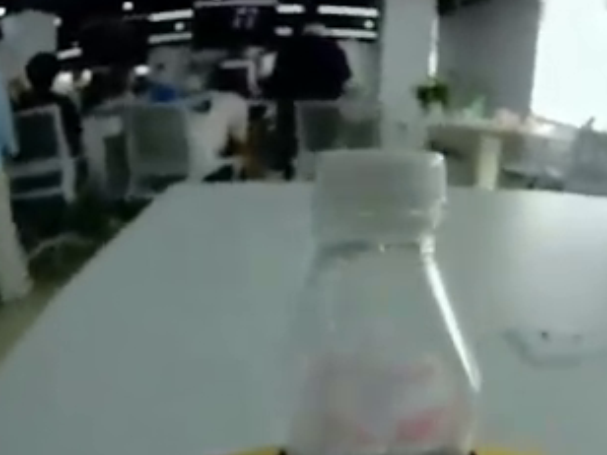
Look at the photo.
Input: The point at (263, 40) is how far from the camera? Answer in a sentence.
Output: The z-distance from the camera to the point at (263, 40) is 9.1 ft.
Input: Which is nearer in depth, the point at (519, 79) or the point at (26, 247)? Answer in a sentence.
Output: Between the point at (519, 79) and the point at (26, 247), the one more in the foreground is the point at (26, 247).
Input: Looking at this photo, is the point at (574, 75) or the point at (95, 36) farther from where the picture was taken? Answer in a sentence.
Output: Checking the point at (574, 75) against the point at (95, 36), the farther from the camera turns out to be the point at (574, 75).
